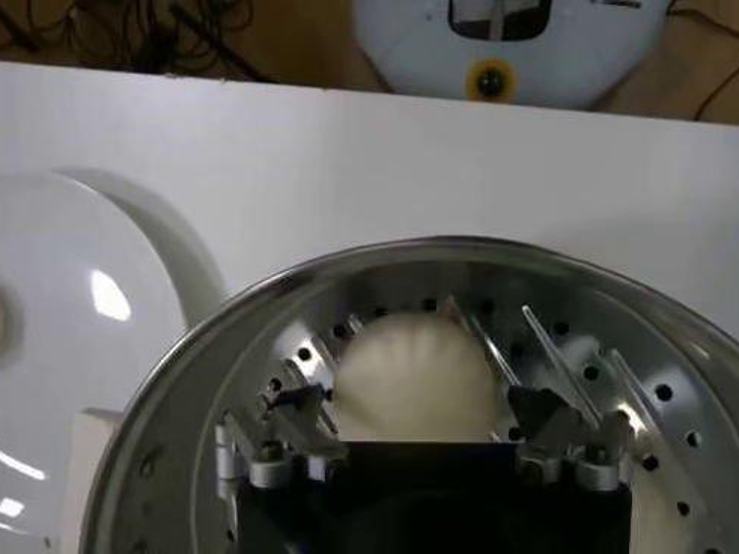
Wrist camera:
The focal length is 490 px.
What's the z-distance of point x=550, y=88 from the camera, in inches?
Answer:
32 in.
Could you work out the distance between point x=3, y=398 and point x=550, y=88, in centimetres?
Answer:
86 cm.
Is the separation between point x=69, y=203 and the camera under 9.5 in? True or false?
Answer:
False.
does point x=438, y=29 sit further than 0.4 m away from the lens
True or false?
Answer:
True.
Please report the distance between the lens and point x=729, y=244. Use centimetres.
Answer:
34 cm.
